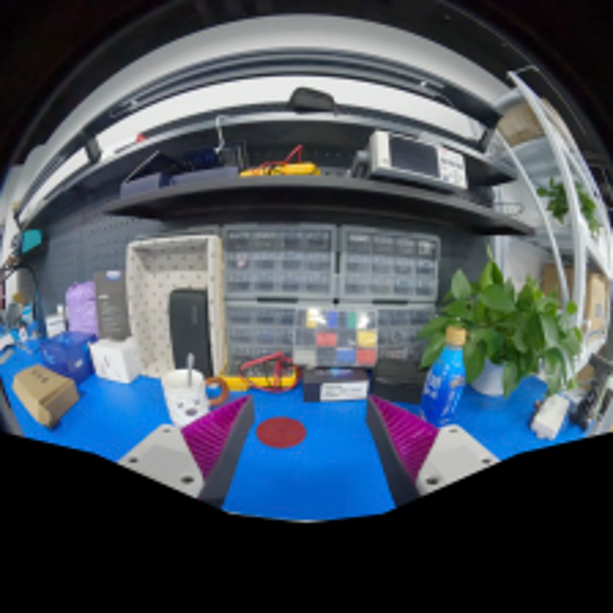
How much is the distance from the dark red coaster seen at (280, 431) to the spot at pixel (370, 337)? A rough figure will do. 29 centimetres
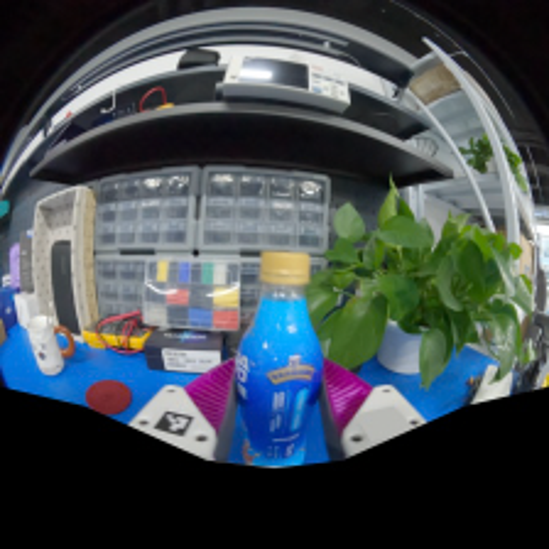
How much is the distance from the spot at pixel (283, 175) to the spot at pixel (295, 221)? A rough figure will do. 10 centimetres
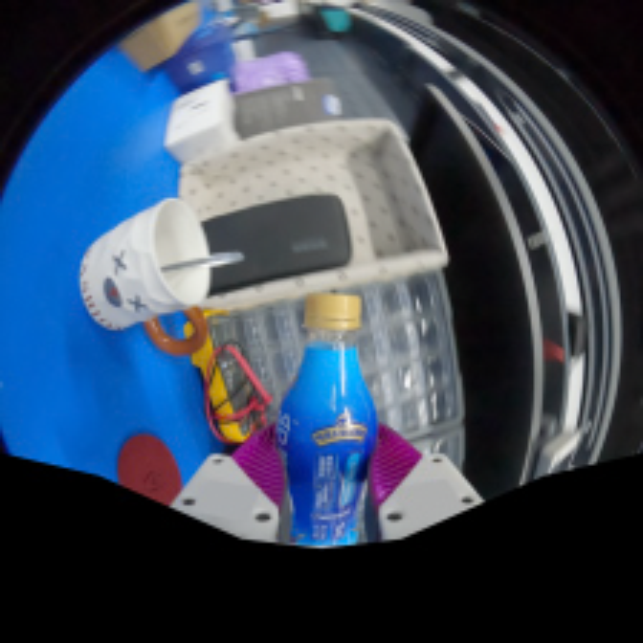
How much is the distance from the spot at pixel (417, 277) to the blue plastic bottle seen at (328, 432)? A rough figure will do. 34 centimetres
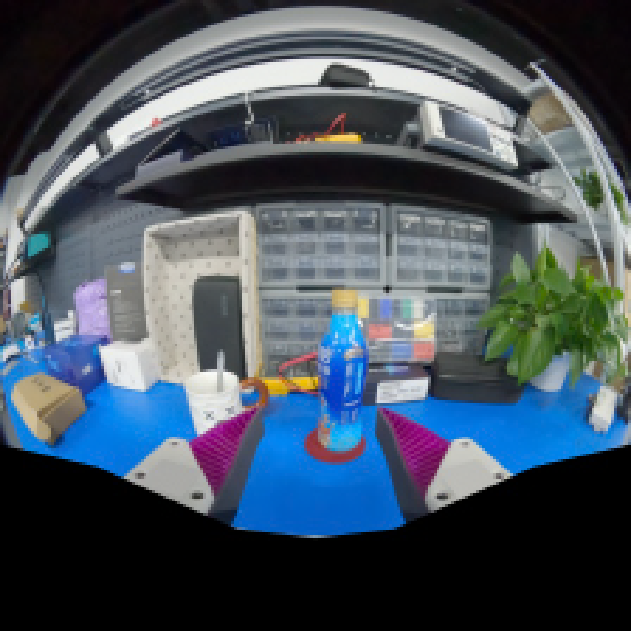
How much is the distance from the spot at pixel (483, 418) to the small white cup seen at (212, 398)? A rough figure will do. 43 centimetres
